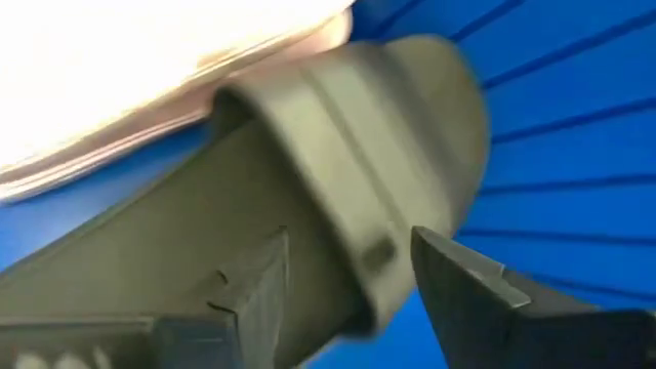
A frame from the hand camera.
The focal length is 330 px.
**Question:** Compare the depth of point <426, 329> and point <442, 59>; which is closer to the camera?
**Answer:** Point <442, 59>.

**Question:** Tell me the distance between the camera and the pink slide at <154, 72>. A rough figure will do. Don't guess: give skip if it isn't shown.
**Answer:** 144 millimetres.

